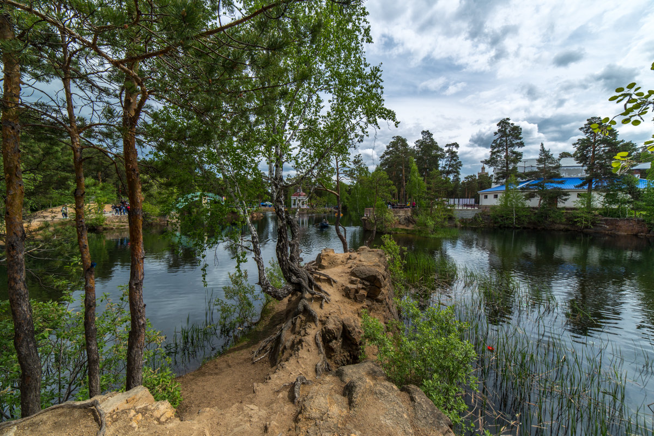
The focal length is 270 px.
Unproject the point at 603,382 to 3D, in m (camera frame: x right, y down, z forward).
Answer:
(7.51, 4.48, 7.23)

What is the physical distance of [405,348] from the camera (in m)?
5.64

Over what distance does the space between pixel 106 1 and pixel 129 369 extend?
553 cm

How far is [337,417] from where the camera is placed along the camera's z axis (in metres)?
3.84

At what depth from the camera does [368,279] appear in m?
10.0

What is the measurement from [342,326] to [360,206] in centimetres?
4238

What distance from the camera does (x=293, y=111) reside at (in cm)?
948

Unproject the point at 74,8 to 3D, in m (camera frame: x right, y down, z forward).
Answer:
(-2.57, -2.14, 2.71)

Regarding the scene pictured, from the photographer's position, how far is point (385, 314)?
9648 millimetres

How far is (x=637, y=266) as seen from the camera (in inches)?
779

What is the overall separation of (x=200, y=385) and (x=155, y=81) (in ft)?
21.9

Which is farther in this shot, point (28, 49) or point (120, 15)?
point (28, 49)

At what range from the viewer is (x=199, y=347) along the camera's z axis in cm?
938

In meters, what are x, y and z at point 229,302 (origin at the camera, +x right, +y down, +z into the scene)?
(-4.66, 4.06, 12.72)

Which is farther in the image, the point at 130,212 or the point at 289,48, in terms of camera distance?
the point at 130,212

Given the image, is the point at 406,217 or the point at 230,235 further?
the point at 406,217

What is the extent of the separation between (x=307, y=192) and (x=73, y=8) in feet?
28.0

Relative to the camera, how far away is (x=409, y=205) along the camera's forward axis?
157ft

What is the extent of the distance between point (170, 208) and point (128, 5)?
5126 millimetres

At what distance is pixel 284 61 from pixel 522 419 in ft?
34.0

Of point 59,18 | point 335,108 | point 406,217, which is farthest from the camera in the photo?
point 406,217

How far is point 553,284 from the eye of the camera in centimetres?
1580

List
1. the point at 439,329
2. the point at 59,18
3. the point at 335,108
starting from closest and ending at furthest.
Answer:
the point at 59,18 → the point at 439,329 → the point at 335,108
